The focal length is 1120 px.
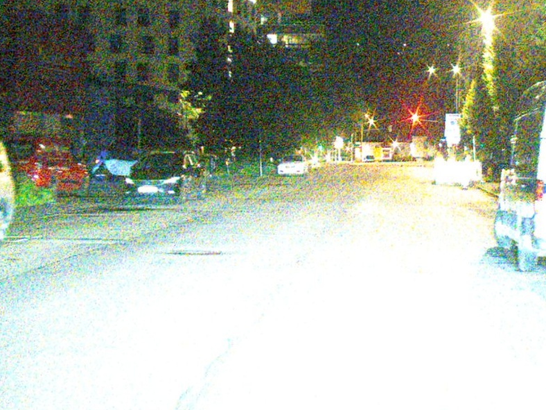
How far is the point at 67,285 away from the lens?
42.8 feet

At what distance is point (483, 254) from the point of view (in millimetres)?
17872

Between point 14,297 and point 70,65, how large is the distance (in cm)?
4277

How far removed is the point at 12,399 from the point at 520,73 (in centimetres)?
3629

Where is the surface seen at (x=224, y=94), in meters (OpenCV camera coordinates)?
(-3.33, -7.36, 77.55)

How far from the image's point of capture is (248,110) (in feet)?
256

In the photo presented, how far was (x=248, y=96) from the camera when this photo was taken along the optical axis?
77822mm

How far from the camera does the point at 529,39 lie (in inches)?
1593

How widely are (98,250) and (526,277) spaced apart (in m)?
6.62

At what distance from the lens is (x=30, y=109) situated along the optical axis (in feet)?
158

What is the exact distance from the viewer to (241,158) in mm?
74415

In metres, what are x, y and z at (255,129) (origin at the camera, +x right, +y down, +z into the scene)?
(-1.20, -5.00, 77.75)

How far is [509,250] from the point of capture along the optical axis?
18.5m

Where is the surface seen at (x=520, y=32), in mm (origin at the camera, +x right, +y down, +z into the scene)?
(9330, -6206, 41695)

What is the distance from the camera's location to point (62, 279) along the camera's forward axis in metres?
13.7
